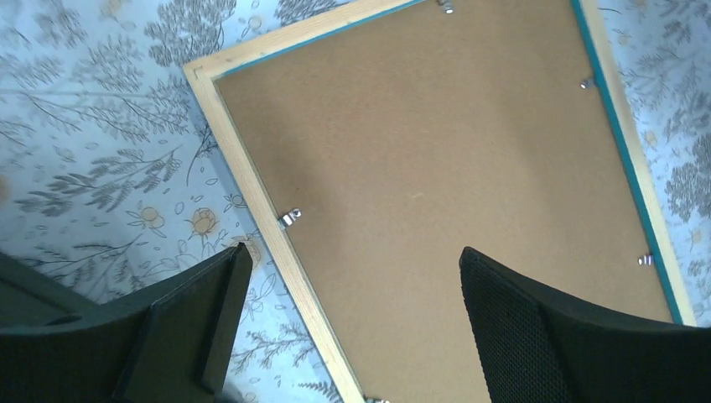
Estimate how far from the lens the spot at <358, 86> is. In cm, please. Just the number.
28.1
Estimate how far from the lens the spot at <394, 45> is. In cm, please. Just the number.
28.5
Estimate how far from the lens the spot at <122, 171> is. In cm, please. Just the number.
26.0
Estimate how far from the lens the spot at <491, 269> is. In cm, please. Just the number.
11.5
